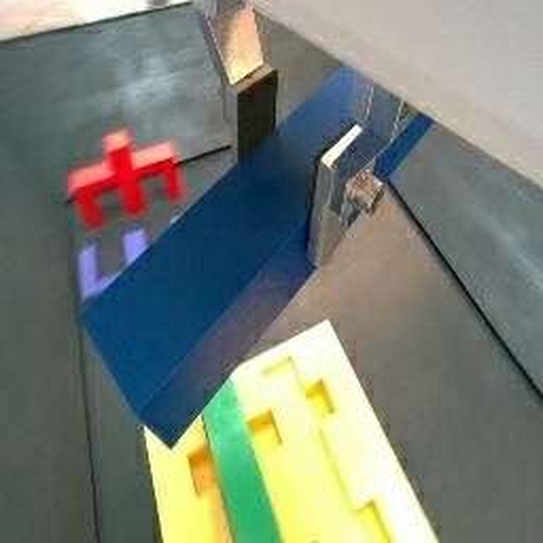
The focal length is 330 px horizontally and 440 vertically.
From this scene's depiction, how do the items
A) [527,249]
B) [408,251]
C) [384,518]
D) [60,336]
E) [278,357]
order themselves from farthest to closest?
[408,251], [527,249], [60,336], [278,357], [384,518]

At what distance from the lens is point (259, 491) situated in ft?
0.98

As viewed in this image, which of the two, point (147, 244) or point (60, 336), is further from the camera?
point (147, 244)

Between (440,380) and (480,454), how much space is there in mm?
75

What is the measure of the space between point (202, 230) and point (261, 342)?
12.85 inches

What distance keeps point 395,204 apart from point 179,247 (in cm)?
52.7

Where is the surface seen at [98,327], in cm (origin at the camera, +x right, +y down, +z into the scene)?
(-6.1, 1.5, 12.1)

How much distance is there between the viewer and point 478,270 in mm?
488

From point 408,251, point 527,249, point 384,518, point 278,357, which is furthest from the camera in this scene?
point 408,251

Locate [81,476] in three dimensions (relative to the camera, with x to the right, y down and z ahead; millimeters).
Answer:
(-200, 165, 358)

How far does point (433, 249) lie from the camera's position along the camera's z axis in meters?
0.54

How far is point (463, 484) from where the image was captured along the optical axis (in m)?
0.38

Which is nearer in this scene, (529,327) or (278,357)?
(278,357)

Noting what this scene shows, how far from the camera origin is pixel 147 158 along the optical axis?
527 millimetres

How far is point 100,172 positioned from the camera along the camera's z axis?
1.669 ft

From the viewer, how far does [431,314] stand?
1.575 feet

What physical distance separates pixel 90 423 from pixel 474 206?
1.924ft

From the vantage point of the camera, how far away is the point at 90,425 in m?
0.40

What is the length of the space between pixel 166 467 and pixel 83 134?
1.490ft

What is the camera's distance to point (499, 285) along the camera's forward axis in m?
0.47

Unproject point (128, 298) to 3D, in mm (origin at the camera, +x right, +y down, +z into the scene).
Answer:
(-52, 7, 125)

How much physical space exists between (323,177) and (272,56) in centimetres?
61.9

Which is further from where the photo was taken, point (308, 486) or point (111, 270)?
point (111, 270)
